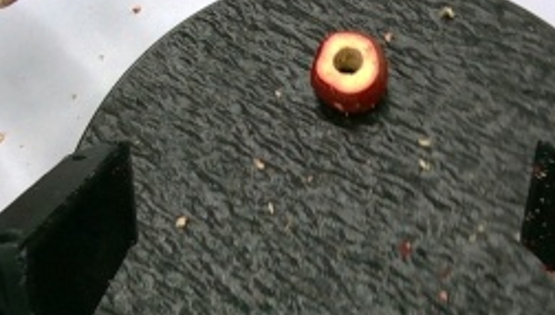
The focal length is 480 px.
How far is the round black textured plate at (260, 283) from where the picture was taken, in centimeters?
17.1
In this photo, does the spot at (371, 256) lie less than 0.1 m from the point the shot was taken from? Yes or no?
no
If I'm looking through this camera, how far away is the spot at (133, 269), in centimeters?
17.7
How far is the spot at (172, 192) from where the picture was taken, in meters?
0.189
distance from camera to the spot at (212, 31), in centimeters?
20.6
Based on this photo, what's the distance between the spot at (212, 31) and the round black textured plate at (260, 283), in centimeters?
10.7
